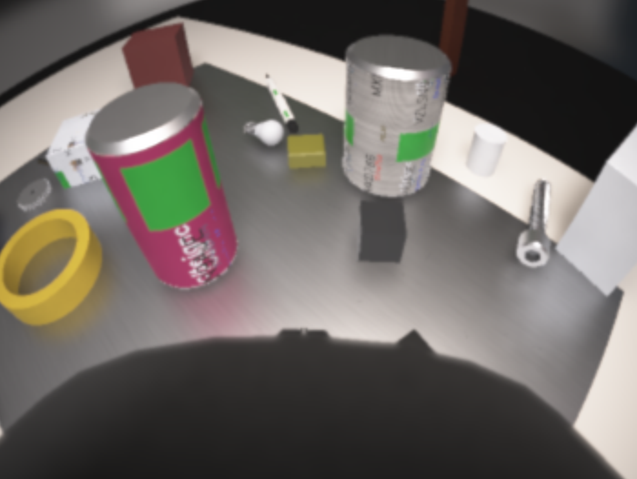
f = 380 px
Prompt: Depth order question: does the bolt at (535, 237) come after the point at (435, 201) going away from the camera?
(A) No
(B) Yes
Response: A

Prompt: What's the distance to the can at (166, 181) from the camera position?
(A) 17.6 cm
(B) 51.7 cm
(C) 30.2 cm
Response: A

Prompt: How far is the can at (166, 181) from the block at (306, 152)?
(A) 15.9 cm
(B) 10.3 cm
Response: A

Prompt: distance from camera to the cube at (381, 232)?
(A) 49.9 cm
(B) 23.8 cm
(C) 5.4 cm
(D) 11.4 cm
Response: B

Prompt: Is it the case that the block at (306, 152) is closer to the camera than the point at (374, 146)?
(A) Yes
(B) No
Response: B

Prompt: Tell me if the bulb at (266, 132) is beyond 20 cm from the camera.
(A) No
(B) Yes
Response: B

